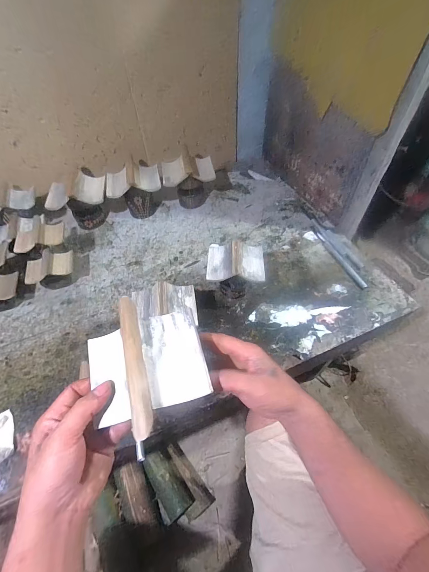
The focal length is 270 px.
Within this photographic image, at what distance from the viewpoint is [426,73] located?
0.467m

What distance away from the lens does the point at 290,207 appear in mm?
828

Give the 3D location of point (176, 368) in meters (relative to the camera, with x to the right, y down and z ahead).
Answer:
(-0.040, 0.087, 0.283)

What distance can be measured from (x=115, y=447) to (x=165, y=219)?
2.124 ft

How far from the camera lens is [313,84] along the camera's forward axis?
26.55 inches

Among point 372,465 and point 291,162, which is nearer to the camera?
point 372,465

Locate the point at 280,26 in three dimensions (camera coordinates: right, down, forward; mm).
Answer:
(172, -670, 696)

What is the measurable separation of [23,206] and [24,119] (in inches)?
8.64

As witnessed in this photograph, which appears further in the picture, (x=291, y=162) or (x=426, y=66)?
(x=291, y=162)

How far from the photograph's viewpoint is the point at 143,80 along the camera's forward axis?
0.721 metres

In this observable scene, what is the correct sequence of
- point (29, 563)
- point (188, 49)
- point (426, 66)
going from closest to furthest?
point (29, 563)
point (426, 66)
point (188, 49)

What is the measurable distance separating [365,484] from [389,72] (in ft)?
2.231

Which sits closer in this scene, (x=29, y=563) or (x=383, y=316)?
(x=29, y=563)

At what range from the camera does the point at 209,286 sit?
66.3cm

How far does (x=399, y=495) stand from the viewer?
0.308 m

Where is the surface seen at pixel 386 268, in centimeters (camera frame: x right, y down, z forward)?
(58.4, -6.0, 91.5)

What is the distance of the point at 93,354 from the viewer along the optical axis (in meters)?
0.311

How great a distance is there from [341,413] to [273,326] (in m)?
0.620

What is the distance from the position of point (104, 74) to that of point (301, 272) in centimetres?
70.4

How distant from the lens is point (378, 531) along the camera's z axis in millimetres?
302

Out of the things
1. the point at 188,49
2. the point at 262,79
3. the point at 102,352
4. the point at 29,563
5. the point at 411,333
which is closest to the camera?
the point at 29,563

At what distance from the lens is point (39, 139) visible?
0.731 m

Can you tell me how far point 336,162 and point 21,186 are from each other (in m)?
0.882
